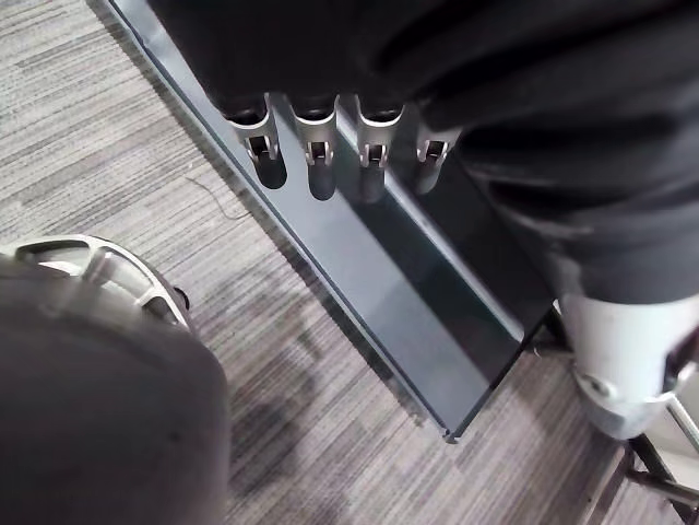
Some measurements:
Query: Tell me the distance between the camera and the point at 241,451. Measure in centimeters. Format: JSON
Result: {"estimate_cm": 50}
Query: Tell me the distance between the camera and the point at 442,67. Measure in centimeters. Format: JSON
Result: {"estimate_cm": 6}
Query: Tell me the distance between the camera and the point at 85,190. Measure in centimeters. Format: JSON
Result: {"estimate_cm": 49}
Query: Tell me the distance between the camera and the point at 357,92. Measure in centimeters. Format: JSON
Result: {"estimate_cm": 8}
